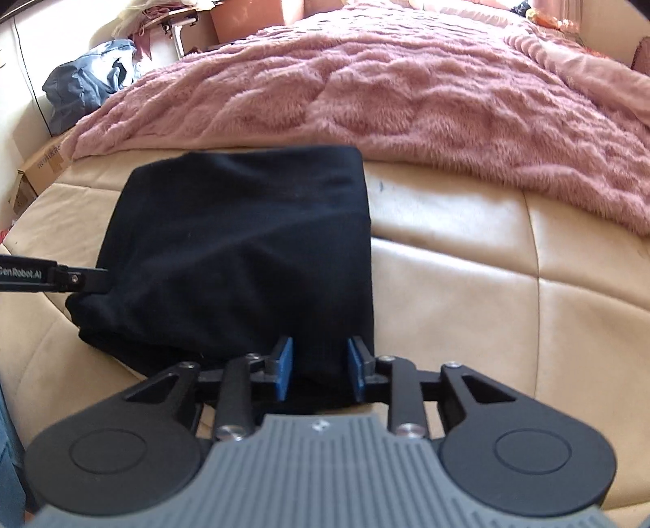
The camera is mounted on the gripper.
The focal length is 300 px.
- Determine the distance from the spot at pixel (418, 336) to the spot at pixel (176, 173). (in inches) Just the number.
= 9.4
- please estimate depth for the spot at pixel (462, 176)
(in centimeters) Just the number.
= 27.3
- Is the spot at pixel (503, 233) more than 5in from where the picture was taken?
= Yes.
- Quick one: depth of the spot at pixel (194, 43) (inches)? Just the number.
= 52.8
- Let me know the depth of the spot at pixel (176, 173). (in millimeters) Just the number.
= 242
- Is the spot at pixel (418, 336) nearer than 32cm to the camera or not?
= Yes.
